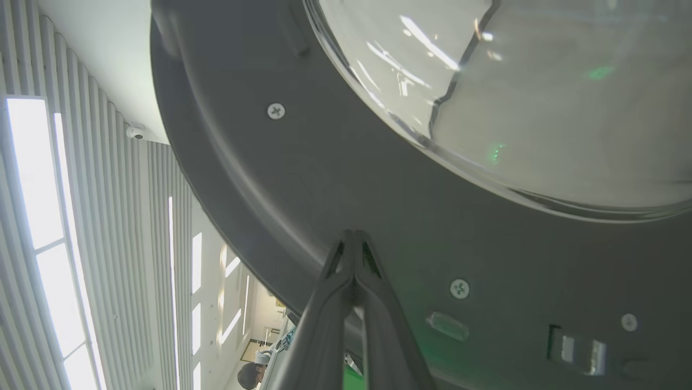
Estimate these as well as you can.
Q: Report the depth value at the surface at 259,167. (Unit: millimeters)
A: 120 millimeters.
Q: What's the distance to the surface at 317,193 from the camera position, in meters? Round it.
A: 0.12 meters.
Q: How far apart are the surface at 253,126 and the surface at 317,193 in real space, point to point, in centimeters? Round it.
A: 4 centimeters.
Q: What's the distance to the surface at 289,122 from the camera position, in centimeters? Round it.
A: 12 centimeters.
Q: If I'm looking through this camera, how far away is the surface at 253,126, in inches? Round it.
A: 5 inches.
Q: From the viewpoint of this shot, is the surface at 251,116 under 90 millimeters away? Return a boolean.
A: False
